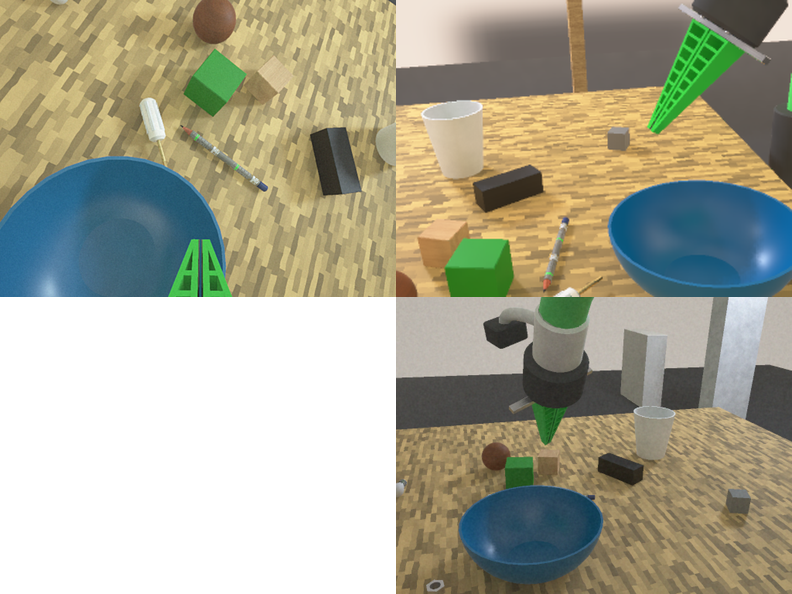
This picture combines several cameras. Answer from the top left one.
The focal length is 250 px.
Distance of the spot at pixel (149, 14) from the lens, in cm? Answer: Approximately 33.0 cm.
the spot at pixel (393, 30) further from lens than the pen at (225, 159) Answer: Yes
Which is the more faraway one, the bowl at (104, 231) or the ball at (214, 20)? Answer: The ball.
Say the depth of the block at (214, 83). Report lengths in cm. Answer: Roughly 27.7 cm.
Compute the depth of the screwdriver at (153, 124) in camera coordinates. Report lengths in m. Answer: The depth is 0.276 m.
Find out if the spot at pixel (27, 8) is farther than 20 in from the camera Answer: No
